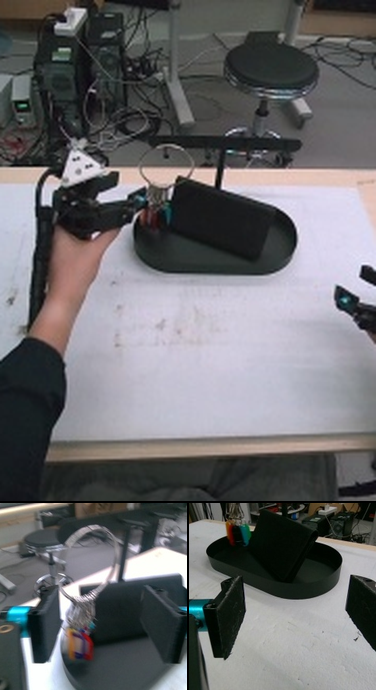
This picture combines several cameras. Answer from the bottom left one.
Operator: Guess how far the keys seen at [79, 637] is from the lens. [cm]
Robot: Approximately 22.1 cm.
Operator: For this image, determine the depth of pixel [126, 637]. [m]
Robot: Close to 0.300 m.
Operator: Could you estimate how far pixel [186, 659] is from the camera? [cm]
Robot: Roughly 26.9 cm.
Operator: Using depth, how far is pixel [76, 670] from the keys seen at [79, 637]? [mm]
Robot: 61 mm or so.
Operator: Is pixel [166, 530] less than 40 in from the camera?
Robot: No.
